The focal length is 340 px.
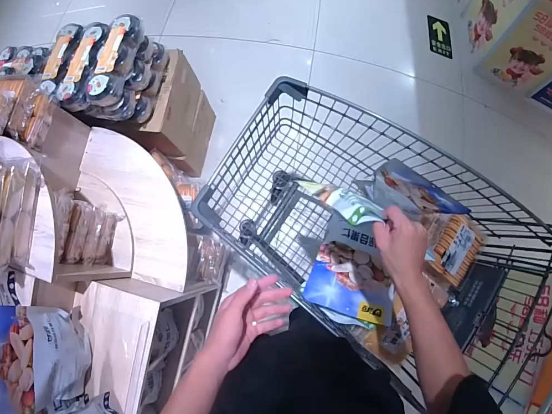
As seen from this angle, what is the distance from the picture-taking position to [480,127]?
4.459ft

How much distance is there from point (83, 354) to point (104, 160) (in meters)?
0.533

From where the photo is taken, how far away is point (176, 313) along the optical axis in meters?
0.910

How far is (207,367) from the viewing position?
0.387 meters

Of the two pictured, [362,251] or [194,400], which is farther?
[362,251]

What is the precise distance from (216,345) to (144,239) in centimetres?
50.0

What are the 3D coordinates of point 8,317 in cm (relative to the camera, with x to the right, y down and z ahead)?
(-39.6, 15.7, 37.4)

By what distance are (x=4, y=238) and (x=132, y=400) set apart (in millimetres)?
413

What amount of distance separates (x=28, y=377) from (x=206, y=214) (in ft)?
1.460

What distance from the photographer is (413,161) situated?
0.690m

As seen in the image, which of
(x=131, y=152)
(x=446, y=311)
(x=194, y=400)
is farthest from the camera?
(x=131, y=152)

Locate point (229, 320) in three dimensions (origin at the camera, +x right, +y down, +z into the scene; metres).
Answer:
(-0.056, 0.142, 0.408)

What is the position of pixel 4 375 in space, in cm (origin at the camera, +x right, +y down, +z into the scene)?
(-39.6, 24.5, 33.8)

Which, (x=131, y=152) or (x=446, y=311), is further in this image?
(x=131, y=152)

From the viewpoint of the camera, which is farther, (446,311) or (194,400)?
(446,311)

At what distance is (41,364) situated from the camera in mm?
421

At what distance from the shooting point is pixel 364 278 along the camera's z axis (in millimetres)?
782

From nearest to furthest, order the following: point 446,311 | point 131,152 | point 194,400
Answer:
point 194,400, point 446,311, point 131,152

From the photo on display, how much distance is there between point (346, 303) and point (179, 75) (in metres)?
0.800

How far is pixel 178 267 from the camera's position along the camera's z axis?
0.805 metres

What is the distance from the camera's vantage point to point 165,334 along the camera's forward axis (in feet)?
2.634

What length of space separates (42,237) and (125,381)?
0.340 m

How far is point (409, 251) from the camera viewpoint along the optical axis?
448mm
